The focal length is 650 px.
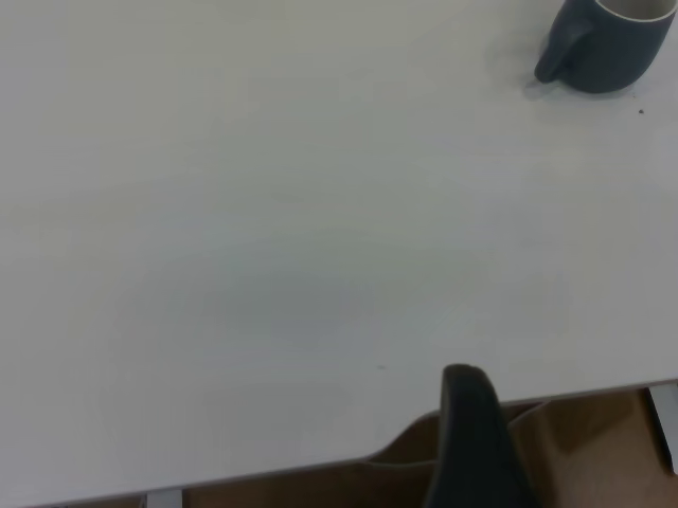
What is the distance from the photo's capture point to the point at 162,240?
0.525 m

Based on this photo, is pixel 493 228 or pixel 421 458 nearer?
pixel 493 228

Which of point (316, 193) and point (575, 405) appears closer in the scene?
point (316, 193)

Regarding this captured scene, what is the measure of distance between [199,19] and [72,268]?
0.895 ft

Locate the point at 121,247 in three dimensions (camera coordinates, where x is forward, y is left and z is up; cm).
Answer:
(52.0, 17.9, 1.2)

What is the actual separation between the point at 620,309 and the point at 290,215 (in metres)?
0.277

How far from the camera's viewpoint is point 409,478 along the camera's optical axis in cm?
122.4

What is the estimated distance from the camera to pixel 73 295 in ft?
1.644

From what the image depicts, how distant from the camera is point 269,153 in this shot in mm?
565

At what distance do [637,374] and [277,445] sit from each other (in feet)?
0.909

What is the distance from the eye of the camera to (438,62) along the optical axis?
61.9 cm

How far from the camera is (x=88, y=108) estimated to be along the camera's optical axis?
0.574 metres

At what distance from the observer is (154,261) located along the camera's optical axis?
51.6 centimetres

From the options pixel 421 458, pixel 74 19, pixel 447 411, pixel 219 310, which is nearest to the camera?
pixel 447 411

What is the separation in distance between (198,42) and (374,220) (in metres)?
0.245

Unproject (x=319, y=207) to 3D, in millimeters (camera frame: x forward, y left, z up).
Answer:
(546, 23, 46)

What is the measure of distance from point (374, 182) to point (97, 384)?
27.2cm

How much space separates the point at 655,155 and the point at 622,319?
16.8 cm

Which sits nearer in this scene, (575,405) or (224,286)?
(224,286)

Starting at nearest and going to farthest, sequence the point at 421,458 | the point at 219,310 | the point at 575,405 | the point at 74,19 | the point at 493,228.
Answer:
the point at 219,310 → the point at 493,228 → the point at 74,19 → the point at 421,458 → the point at 575,405

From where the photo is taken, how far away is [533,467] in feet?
4.216

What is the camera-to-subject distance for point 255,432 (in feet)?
1.529

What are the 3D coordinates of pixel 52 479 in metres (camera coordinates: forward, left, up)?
(0.446, 0.200, -0.149)
